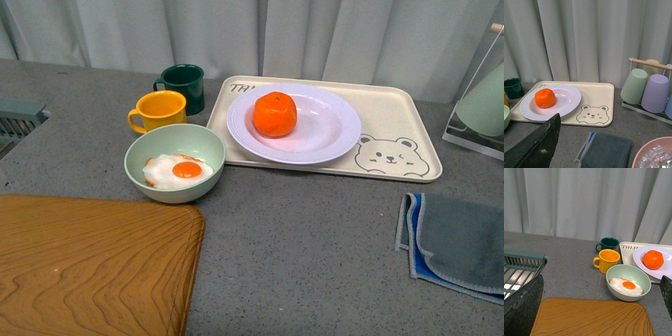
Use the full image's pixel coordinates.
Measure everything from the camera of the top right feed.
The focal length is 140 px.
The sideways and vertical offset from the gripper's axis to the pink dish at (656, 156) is 10.3cm to the right and 20.6cm down.
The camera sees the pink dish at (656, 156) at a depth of 29.2cm.
